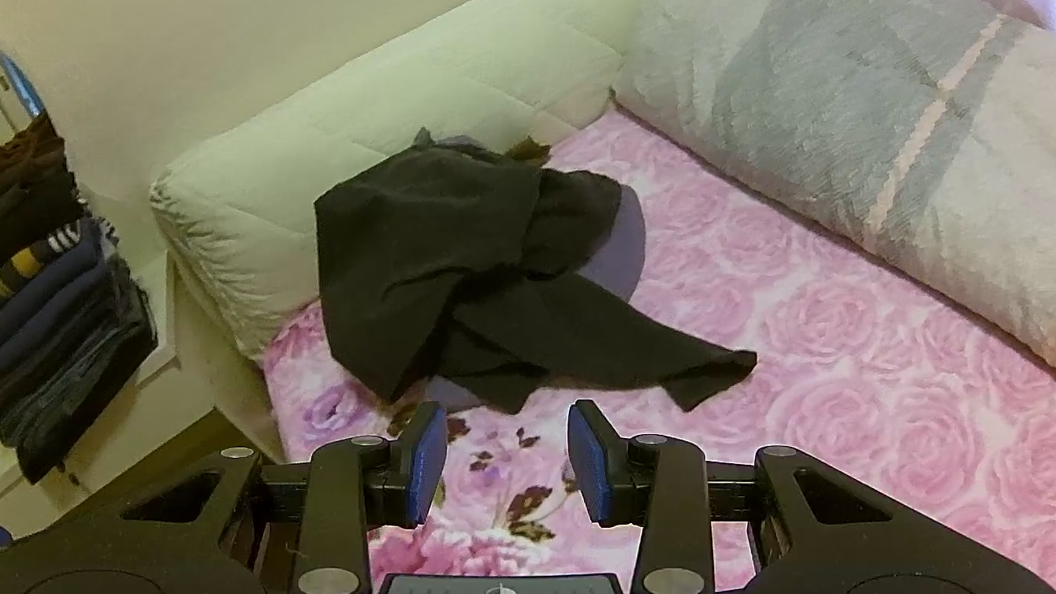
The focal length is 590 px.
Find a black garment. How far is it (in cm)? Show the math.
Location: (451, 255)
Edges: (524, 402), (546, 169)
Size in the image = √((546 - 524)² + (402 - 169)²) = 234 px
True size ≈ 26.7 cm
Distance = focal length × true size / size in the image = 590 × 26.7 / 234 = 67.3 cm
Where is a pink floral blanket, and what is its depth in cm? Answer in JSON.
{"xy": [871, 376], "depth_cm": 51.9}
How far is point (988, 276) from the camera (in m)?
0.454
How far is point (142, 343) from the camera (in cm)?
77.8
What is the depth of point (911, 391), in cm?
48.6
